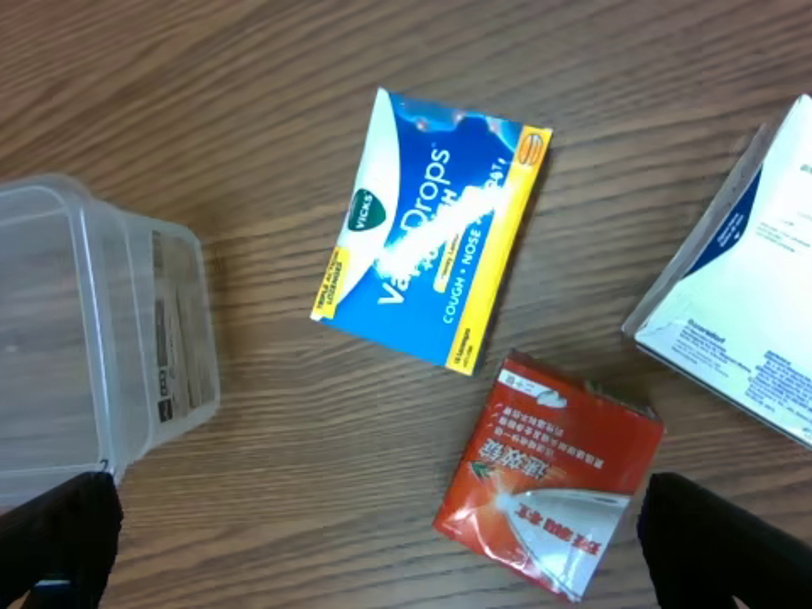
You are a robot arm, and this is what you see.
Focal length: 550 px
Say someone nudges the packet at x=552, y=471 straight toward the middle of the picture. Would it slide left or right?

left

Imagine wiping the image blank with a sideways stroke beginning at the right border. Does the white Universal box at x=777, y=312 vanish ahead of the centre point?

yes

